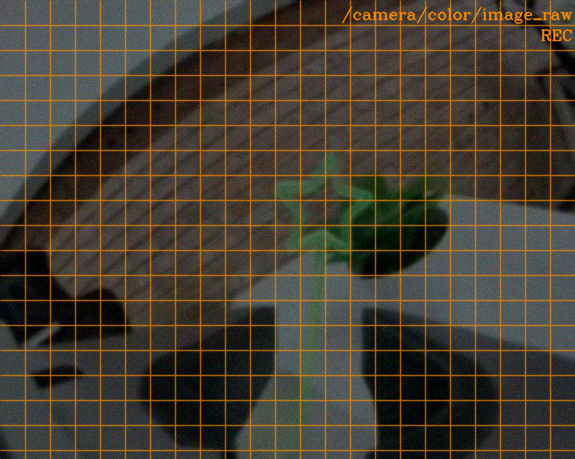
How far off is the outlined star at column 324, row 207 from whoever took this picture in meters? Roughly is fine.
around 0.69 m
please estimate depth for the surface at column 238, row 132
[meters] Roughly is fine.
around 0.64 m
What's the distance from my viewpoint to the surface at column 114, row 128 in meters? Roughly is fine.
around 0.63 m
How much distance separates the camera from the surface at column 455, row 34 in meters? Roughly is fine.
around 0.57 m
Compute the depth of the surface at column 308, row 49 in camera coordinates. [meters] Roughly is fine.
around 0.59 m
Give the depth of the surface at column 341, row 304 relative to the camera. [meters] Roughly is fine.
around 0.36 m
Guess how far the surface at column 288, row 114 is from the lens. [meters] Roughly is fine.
around 0.64 m
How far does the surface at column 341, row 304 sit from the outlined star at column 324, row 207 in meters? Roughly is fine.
around 0.38 m
